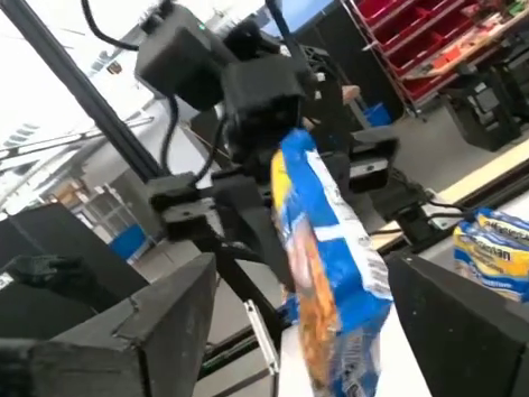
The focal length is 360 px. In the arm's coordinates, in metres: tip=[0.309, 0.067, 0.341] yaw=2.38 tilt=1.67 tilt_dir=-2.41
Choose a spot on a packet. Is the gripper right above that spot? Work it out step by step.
Packet: at (332, 269)
Where the gripper would land: (339, 311)
Gap right in the picture: about 0.006 m
Gap up in the picture: about 0.010 m
Picture right, in the arm's axes = (cos(yaw), sin(yaw)) = (cos(2.38), sin(2.38)) = (-0.724, 0.690)
Picture up, in the arm's axes = (-sin(yaw), cos(yaw)) = (-0.690, -0.724)
Move = gap right * picture right + gap up * picture up = 0.006 * (-0.724, 0.690) + 0.010 * (-0.690, -0.724) = (-0.011, -0.003) m
New position = tip + move = (0.309, 0.067) + (-0.011, -0.003) = (0.298, 0.064) m
Length of the move = sqrt((-0.011)^2 + (-0.003)^2) = 0.011 m
Lined up (within 0.02 m)? 0.011 < 0.02, so yes
